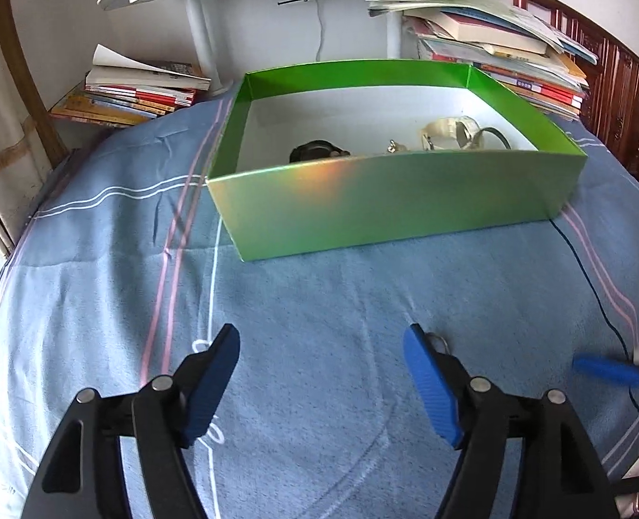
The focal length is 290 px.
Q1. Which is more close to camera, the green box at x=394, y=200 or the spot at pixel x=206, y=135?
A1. the green box at x=394, y=200

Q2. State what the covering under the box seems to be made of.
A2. It seems to be made of woven fabric.

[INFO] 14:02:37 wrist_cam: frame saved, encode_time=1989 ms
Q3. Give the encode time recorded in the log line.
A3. 1989 ms

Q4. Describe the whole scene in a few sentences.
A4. An open box with a few small items inside sits on a surface covered with blue fabric that has pink and white lines. Stacks of books and papers stand behind it on the left and right. Two dark grippers reach in from the bottom of the view, and a blue object lies near the right edge.

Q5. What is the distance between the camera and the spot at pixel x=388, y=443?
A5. 12.1 cm

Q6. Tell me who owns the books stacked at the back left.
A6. The photo can't tell me that.

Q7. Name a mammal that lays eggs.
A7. The platypus is a mammal that lays eggs.

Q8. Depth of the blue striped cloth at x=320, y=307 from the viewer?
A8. 17.2 cm

